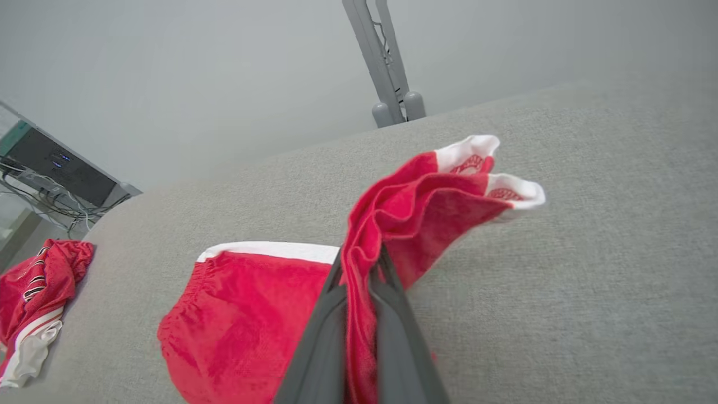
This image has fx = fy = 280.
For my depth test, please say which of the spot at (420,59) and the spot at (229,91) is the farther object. The spot at (229,91)
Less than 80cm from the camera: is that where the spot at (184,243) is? Yes
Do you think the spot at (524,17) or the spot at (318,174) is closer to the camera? The spot at (318,174)
